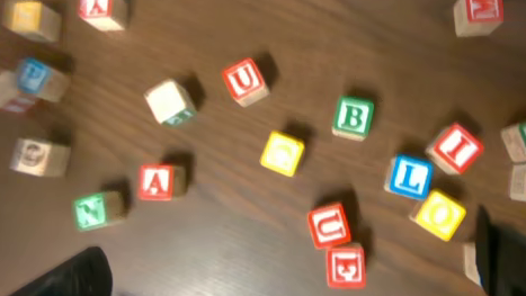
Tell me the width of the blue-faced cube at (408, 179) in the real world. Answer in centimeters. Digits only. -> 3.3
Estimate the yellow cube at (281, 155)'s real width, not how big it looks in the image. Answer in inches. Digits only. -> 1.2
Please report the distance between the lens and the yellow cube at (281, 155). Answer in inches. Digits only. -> 12.3
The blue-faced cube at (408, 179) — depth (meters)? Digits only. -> 0.297
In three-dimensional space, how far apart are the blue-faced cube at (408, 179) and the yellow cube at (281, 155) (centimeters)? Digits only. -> 10.6
